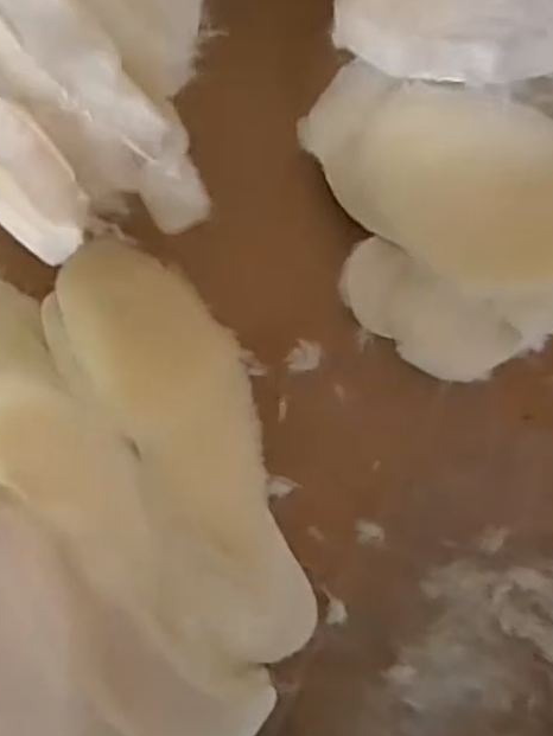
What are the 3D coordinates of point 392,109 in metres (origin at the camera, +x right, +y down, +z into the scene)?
(0.058, -0.131, 0.405)

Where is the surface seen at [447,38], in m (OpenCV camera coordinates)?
(0.084, -0.162, 0.399)

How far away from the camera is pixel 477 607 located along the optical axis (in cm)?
45.0

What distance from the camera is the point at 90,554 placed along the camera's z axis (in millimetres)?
295

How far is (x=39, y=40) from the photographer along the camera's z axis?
190 mm

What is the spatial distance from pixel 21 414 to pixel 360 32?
10.03 inches

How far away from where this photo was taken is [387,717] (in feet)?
1.48

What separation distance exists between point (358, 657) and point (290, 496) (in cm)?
11.0

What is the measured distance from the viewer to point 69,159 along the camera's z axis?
246mm

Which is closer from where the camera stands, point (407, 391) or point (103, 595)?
point (103, 595)

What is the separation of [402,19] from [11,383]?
26.6 cm

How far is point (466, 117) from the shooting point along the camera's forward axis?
1.324ft

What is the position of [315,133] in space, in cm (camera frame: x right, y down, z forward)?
(2.0, -12.6, 42.5)

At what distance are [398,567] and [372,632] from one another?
4.4 cm

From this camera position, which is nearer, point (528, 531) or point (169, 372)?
point (169, 372)

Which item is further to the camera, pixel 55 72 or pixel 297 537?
pixel 297 537

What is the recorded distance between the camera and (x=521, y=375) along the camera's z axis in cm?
46.0

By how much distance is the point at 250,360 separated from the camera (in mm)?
447

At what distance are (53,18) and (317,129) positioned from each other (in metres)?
0.25

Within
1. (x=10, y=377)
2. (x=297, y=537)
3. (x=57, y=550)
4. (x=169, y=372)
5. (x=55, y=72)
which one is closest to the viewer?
(x=55, y=72)

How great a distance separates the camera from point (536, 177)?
40.8 centimetres

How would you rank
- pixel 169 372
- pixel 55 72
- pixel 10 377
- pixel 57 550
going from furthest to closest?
1. pixel 169 372
2. pixel 10 377
3. pixel 57 550
4. pixel 55 72
